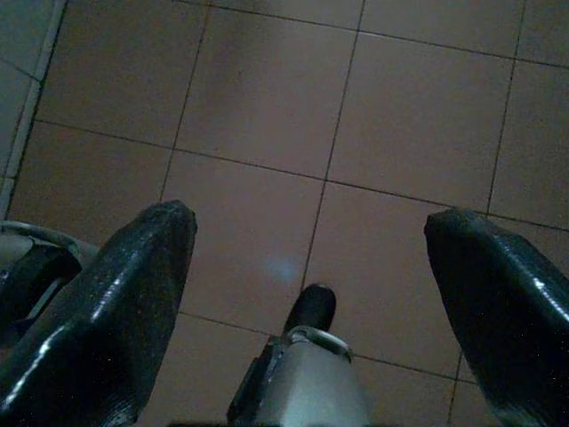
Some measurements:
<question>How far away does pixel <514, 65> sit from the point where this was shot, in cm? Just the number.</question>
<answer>68.2</answer>
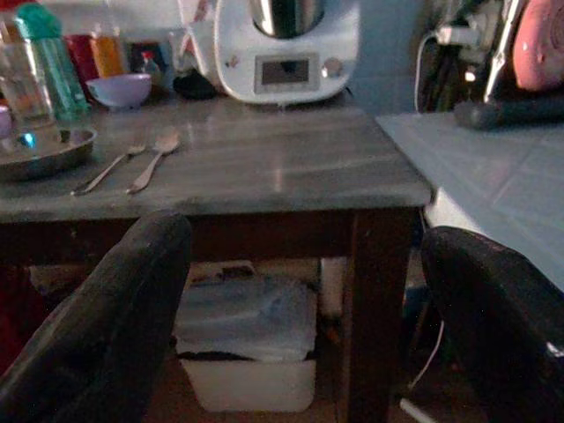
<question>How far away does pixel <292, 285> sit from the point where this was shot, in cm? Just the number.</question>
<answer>91.6</answer>
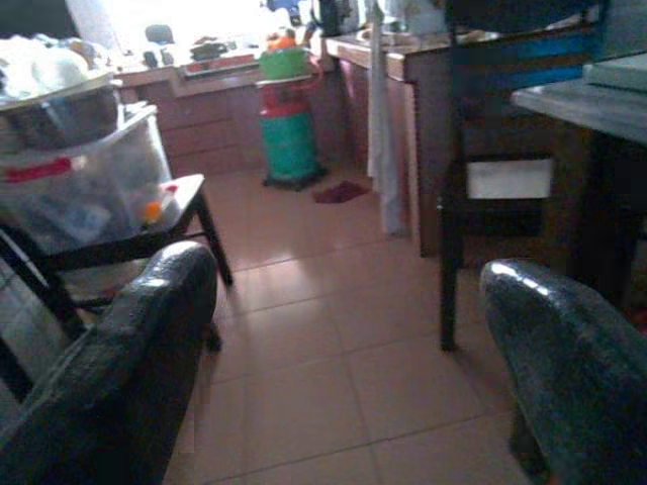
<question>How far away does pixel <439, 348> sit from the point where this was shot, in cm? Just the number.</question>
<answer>115.1</answer>
